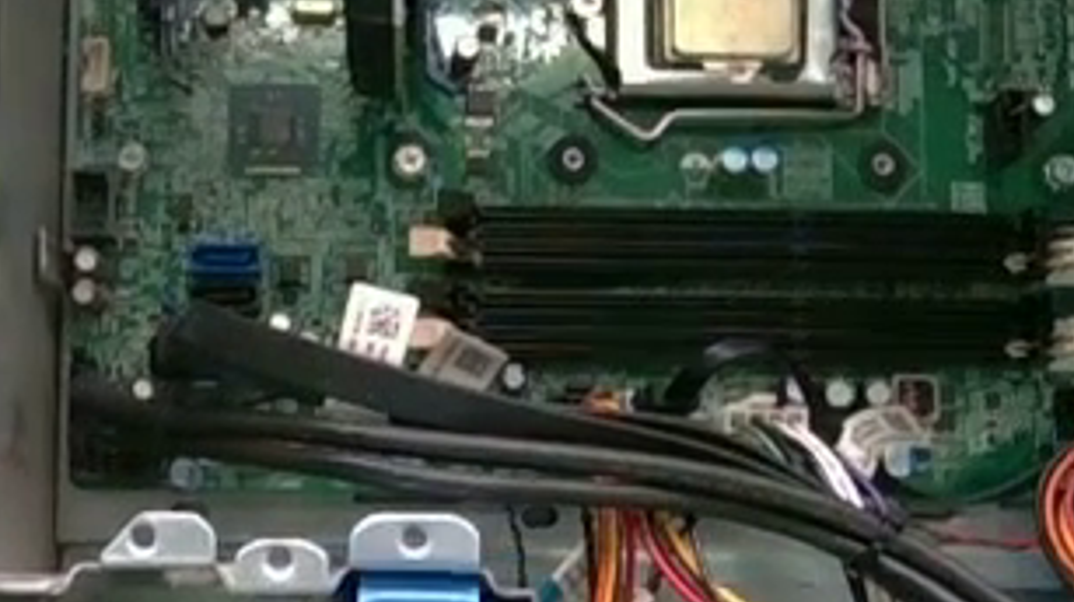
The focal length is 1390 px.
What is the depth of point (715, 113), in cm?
32.6
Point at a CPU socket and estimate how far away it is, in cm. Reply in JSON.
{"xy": [711, 12], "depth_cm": 32.6}
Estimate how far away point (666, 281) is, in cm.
32.4
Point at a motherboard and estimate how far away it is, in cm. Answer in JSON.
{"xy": [582, 12], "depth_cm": 32.9}
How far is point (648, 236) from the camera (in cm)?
32.4
